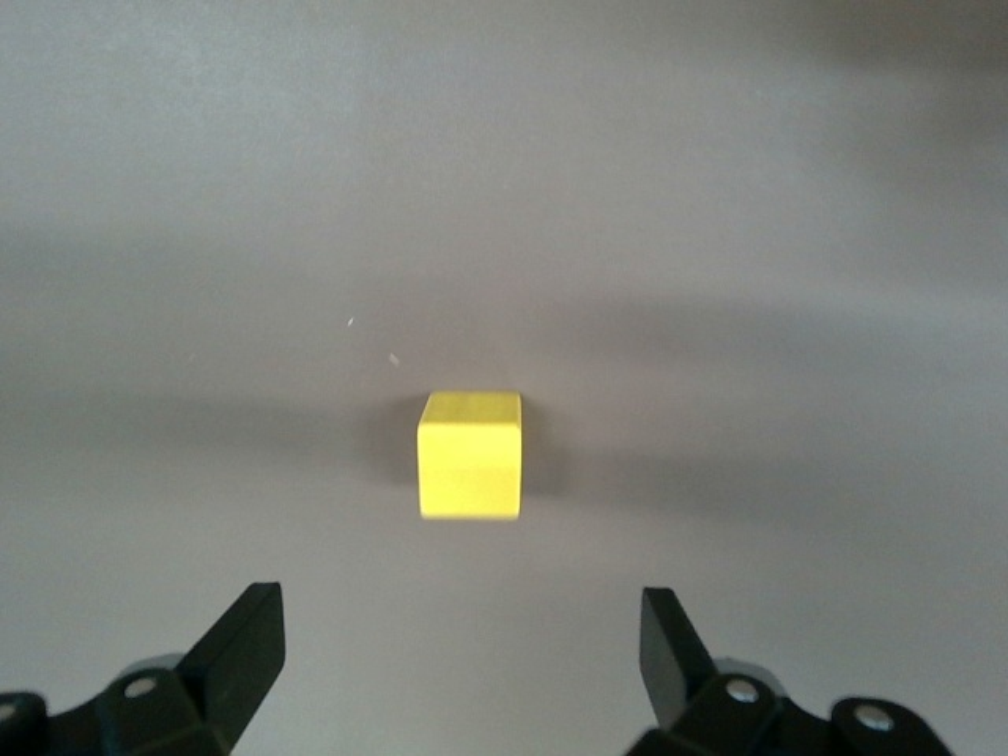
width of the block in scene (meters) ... 0.050
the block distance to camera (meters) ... 0.290
